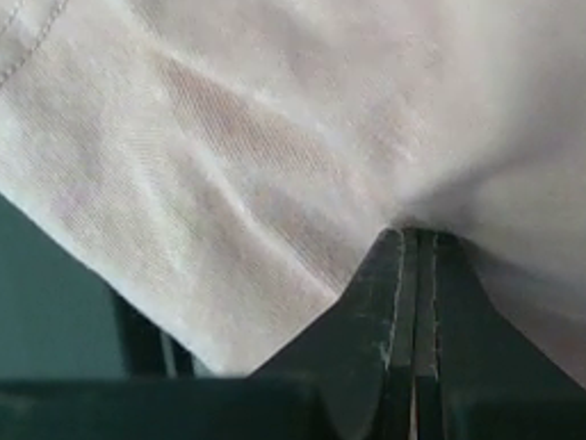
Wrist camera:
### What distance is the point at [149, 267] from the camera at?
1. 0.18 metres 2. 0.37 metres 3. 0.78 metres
1.

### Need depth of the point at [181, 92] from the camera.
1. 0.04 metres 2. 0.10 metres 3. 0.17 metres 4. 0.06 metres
3.

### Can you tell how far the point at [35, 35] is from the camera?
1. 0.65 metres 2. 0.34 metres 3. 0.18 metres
3.

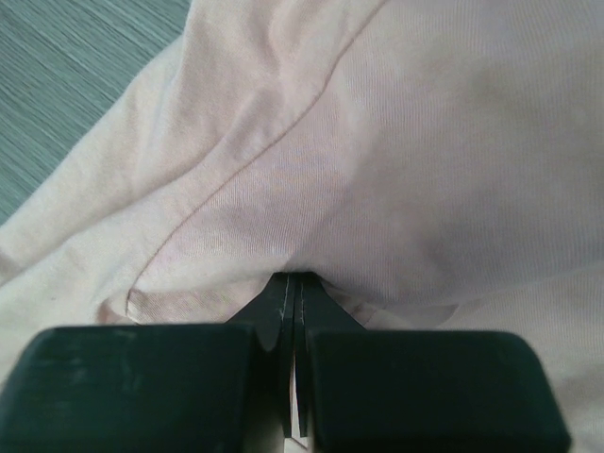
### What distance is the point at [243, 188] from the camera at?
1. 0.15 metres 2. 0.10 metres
1.

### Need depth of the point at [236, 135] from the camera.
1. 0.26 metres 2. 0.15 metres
2.

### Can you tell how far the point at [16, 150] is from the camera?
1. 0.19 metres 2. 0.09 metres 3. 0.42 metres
1.

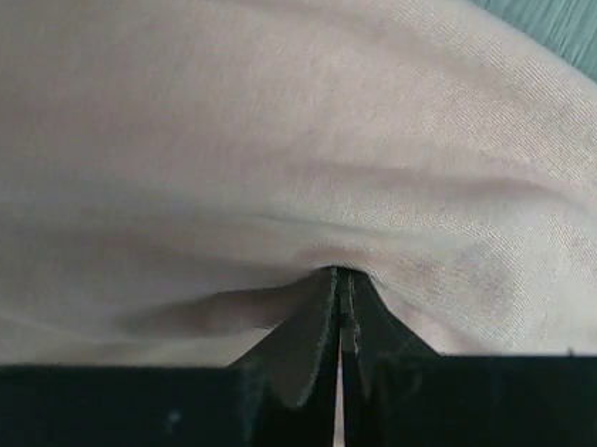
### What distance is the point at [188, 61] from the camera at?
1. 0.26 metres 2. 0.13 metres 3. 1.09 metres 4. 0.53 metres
2.

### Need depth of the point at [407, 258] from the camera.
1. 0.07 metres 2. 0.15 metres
2.

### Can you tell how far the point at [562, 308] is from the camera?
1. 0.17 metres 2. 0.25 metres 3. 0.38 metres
1.

